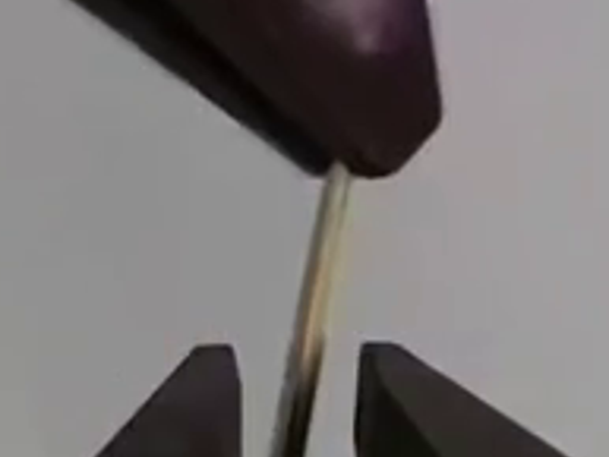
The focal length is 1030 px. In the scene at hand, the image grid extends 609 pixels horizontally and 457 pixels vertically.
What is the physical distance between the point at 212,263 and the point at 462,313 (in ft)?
0.222

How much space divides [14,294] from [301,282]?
0.080 m

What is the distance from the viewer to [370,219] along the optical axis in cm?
27.9

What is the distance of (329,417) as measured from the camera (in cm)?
27.6

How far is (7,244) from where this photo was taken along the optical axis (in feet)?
0.922

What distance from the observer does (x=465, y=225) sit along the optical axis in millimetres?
278

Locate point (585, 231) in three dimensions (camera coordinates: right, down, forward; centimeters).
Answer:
(7.2, 0.1, 27.8)

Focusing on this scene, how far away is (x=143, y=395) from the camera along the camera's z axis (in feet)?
0.910

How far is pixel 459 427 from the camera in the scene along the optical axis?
0.283 ft

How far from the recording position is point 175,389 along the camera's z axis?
0.092 m

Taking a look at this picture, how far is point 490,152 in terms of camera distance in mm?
280

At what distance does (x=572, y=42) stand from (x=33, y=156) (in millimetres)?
150

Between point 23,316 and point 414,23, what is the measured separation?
20.0 centimetres

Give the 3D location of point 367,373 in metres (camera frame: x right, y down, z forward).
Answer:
(0.006, 0.014, 0.101)

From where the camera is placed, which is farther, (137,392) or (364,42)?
(137,392)

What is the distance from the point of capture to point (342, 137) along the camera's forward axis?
4.23 inches

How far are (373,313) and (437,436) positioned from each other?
0.194 metres

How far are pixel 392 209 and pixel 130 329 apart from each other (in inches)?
3.08

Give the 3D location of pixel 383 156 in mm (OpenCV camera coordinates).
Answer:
(8, -8, 111)

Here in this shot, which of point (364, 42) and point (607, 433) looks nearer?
point (364, 42)
